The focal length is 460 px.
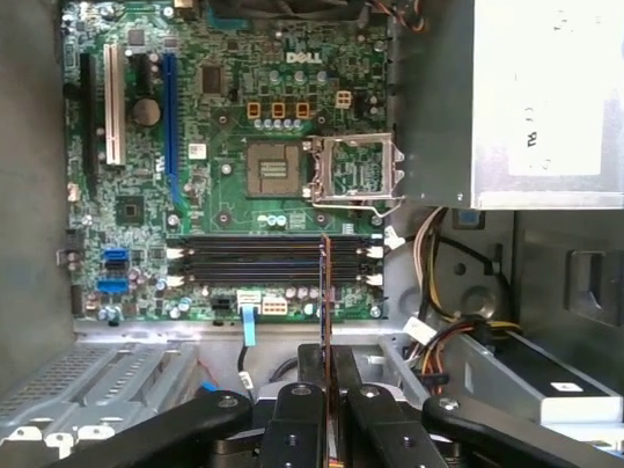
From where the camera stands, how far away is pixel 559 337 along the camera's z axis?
0.30 m

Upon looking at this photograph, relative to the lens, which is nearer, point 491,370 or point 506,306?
point 491,370

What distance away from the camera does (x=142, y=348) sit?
349 mm

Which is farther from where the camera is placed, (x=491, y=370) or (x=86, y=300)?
(x=86, y=300)

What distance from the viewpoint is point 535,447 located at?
0.296 ft

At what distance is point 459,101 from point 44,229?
0.932ft

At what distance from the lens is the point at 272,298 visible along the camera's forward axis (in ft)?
1.15

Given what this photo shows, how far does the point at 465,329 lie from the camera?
1.077 ft

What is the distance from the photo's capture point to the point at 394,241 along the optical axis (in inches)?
14.27

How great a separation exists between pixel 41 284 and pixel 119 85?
0.506 ft

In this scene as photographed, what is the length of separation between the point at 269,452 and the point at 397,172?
26.6 cm

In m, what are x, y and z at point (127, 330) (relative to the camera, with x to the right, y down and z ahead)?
(-0.150, 0.079, 0.365)

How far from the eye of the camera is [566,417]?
0.23 metres

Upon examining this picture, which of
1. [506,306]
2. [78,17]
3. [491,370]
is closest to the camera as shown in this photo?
[491,370]

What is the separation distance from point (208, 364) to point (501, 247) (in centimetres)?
25.9

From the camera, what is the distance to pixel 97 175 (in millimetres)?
342

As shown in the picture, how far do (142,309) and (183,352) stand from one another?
4.8 cm

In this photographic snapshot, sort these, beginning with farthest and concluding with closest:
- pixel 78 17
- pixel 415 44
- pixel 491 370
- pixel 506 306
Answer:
pixel 506 306
pixel 78 17
pixel 415 44
pixel 491 370

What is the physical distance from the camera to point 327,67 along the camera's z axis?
34.7cm

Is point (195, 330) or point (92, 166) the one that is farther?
point (195, 330)

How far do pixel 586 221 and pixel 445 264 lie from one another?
12.2cm

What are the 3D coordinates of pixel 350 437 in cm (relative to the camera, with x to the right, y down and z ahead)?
(0.9, 4.8, 10.9)

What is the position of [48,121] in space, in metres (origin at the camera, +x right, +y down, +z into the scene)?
(-0.190, -0.081, 0.320)
